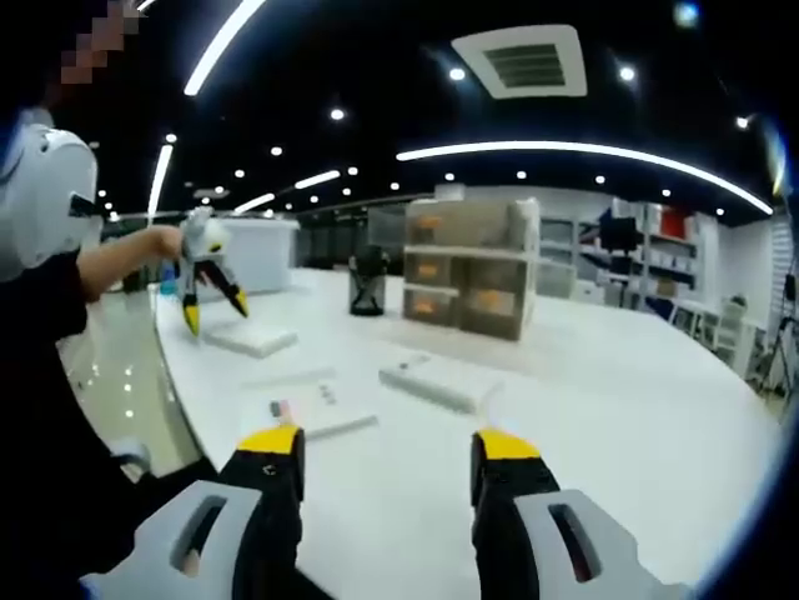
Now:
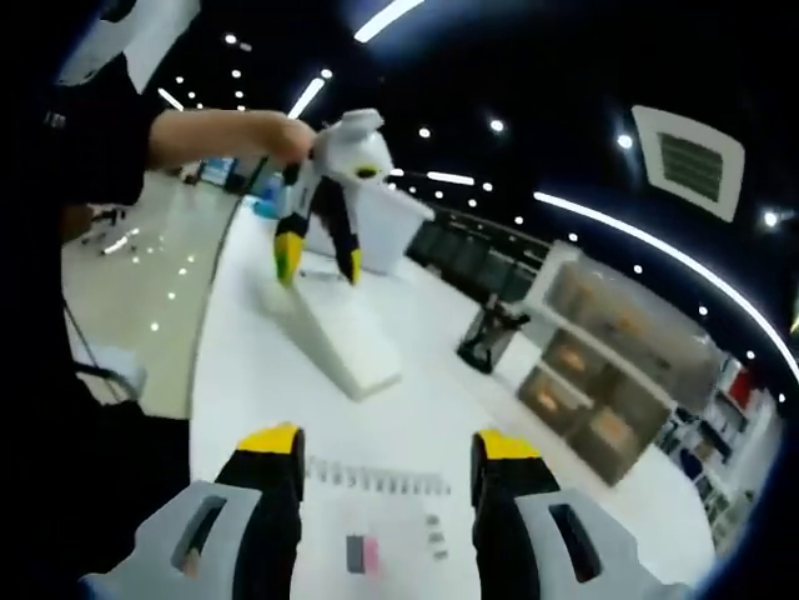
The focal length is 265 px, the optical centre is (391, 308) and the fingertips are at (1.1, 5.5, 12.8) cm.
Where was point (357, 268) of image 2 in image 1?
[245, 304]
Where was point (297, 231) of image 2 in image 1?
[192, 304]
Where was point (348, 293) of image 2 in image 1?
[247, 324]
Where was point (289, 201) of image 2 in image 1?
[180, 288]
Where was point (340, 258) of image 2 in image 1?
[232, 302]
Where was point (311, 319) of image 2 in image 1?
[235, 344]
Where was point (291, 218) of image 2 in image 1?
[185, 298]
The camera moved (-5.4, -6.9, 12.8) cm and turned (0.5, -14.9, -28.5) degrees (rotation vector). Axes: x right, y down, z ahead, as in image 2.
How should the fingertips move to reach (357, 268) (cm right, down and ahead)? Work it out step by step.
In image 1: (245, 304)
Lens distortion: too large to triangulate
Depth: about 33.4 cm
Right of the camera: about -4.3 cm
Down from the camera: about -5.2 cm
From the fingertips = (right, down, depth) - fingertips = (-4.3, -5.2, 33.4) - (1.1, 5.5, 12.8) = (-5.4, -10.7, 20.6) cm
If I closed now, would that point be between the fingertips? no
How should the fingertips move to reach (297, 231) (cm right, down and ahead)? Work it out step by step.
In image 1: (192, 304)
Lens distortion: too large to triangulate
Depth: about 23.2 cm
Right of the camera: about -8.9 cm
Down from the camera: about -7.3 cm
From the fingertips = (right, down, depth) - fingertips = (-8.9, -7.3, 23.2) - (1.1, 5.5, 12.8) = (-10.0, -12.8, 10.4) cm
If I closed now, would that point be between the fingertips? no
